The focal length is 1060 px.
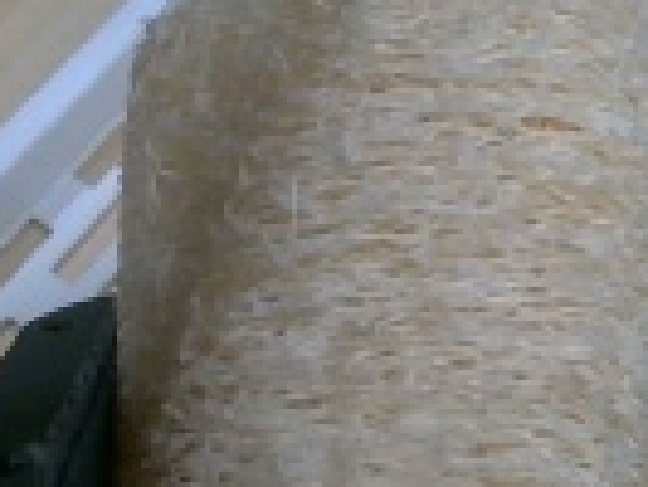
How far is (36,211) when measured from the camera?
17.4 centimetres

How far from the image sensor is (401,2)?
0.07m

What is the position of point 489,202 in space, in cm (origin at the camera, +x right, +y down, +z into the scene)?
(1.1, -0.3, 7.1)

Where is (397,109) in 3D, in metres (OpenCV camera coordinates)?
(0.005, -0.009, 0.072)

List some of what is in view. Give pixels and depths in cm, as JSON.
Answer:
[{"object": "beige loofah sponge", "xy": [401, 406], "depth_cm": 6.6}]

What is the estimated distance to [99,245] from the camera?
172 mm

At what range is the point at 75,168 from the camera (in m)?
0.18

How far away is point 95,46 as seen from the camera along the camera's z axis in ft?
0.58

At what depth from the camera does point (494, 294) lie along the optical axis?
6.9 centimetres

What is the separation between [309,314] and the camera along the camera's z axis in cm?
6.8

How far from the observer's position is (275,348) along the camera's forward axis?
0.223 ft
